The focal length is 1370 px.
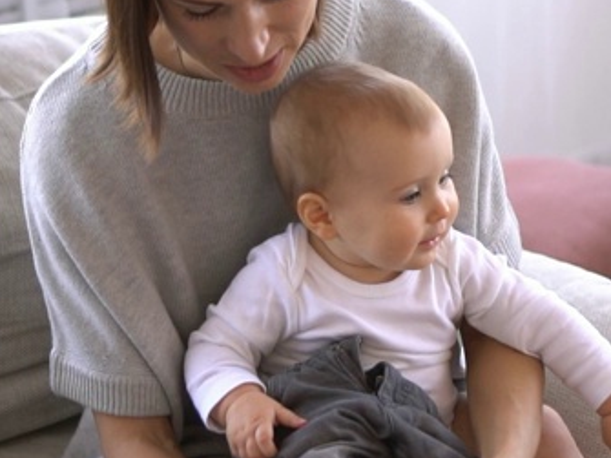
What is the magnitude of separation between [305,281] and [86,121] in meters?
0.26

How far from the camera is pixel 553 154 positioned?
294cm

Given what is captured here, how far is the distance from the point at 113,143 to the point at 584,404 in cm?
56

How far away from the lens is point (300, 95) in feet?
4.26

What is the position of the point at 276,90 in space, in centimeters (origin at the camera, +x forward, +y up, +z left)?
(138, 14, 3)

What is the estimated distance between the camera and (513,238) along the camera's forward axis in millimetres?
1511

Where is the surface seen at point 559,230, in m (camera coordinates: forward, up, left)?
(2.03, 0.00, -0.38)

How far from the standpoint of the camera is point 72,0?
2096mm

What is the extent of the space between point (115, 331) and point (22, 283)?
0.25m

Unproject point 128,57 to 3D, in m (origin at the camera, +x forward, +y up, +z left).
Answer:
(1.25, 0.16, 0.16)

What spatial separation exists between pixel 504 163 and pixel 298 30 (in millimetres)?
1075

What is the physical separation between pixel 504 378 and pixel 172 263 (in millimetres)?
347

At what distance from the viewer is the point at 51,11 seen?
2.03m

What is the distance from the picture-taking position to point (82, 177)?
1.29m

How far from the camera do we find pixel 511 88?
279 cm

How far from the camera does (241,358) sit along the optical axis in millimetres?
1300

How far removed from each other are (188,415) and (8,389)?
0.79ft

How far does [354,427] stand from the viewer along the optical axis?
121 cm
